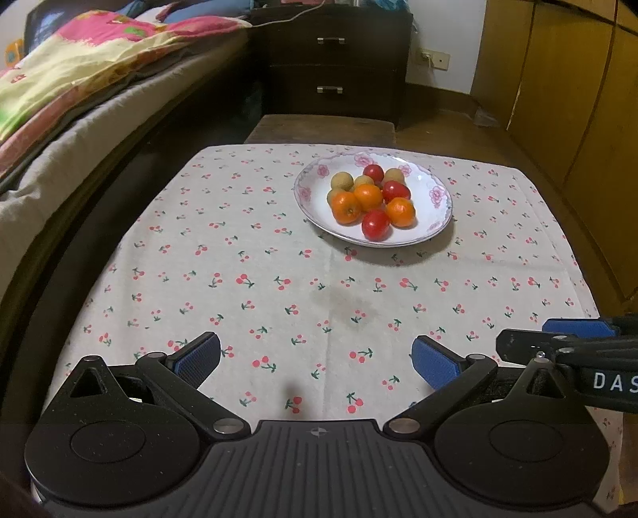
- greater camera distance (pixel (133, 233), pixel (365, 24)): pixel (365, 24)
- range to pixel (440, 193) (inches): 13.3
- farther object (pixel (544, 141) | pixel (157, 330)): pixel (544, 141)
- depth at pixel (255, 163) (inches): 17.1
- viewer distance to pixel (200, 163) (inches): 17.2
